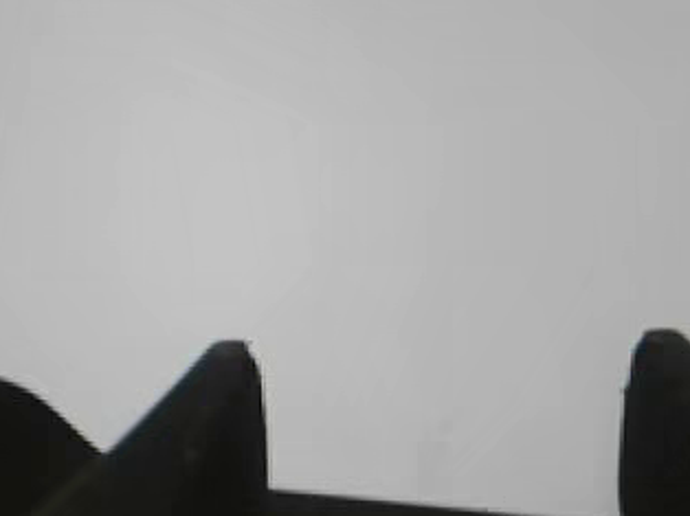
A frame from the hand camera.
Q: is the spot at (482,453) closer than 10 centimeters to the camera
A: No
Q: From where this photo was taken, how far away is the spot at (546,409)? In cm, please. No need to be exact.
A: 31 centimeters
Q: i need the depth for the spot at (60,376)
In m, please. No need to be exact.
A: 0.33 meters
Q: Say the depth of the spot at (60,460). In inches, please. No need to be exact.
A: 13 inches
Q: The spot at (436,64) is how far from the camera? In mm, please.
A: 342 millimeters
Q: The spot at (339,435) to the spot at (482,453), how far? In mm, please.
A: 41 millimeters
